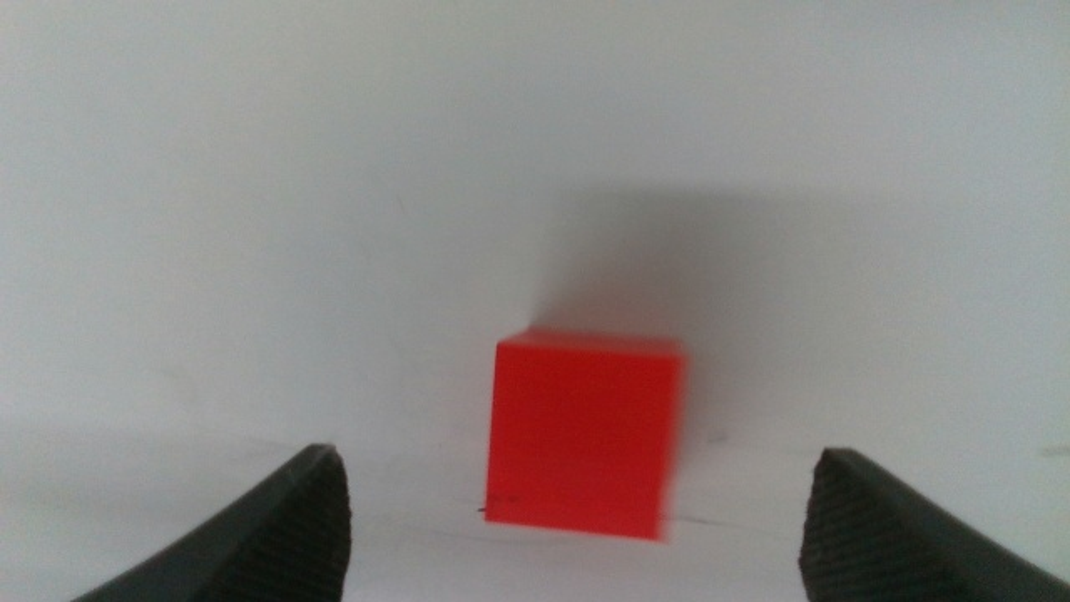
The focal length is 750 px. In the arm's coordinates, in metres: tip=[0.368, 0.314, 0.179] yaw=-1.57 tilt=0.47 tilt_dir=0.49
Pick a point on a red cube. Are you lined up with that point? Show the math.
Red cube: at (589, 387)
Spot straight below the gripper: (633, 438)
Error right in the picture ≈ -0.012 m
Error up in the picture ≈ 0.013 m
Picture right, in the arm's axes = (cos(yaw), sin(yaw)) = (cos(-1.57), sin(-1.57)) = (0.001, -1.000)
Picture up, in the arm's axes = (-sin(yaw), cos(yaw)) = (1.000, 0.001)
Move = error right × picture right + error up × picture up = -0.012 × (0.001, -1.000) + 0.013 × (1.000, 0.001) = (0.013, 0.012) m
Goal = tip + move = (0.368, 0.314) + (0.013, 0.012) = (0.381, 0.326) m
Distance to move = √(0.013² + 0.012²) = 0.018 m
Lined up (within 0.02 m)? 0.018 < 0.02, so yes
